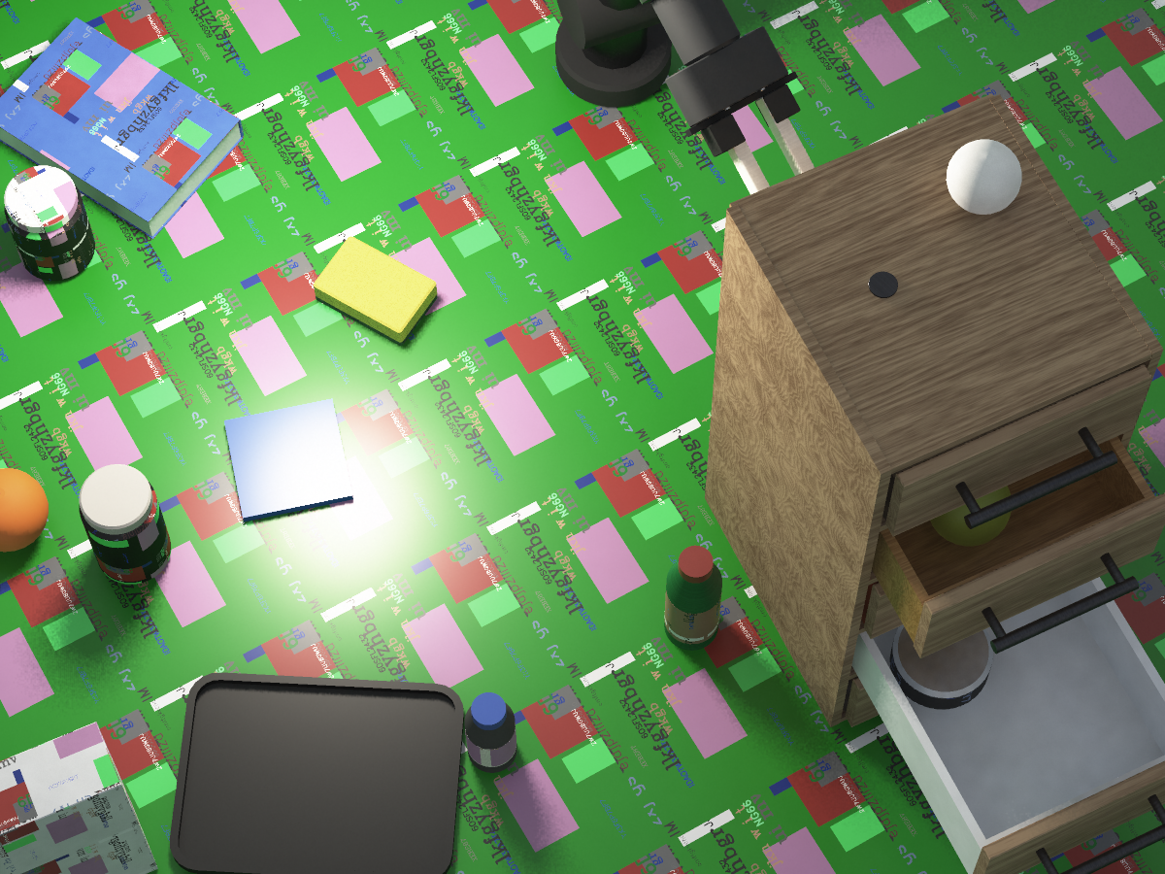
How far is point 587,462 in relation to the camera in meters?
2.71

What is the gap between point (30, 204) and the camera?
8.924 ft

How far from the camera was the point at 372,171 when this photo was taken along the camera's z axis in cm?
285.6

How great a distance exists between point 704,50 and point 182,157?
65.1 cm

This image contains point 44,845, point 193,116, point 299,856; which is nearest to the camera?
point 44,845

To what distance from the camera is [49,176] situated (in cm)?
273.4

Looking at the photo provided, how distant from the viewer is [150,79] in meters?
2.87

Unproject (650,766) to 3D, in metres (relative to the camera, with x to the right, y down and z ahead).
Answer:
(0.060, 0.291, 2.582)

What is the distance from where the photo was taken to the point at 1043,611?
252.2cm

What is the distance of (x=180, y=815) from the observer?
2.55m

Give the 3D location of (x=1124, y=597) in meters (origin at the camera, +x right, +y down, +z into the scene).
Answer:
(0.492, 0.146, 2.651)

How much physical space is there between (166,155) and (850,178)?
0.85m

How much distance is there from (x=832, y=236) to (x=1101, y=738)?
53.8 centimetres

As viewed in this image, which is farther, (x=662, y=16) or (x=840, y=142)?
(x=840, y=142)

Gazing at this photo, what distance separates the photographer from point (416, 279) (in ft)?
9.09

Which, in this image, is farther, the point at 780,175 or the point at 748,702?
the point at 780,175

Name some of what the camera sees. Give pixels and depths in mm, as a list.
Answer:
- can (942, 670): 2460 mm
- sponge (376, 290): 2764 mm

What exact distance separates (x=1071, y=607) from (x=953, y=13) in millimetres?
883
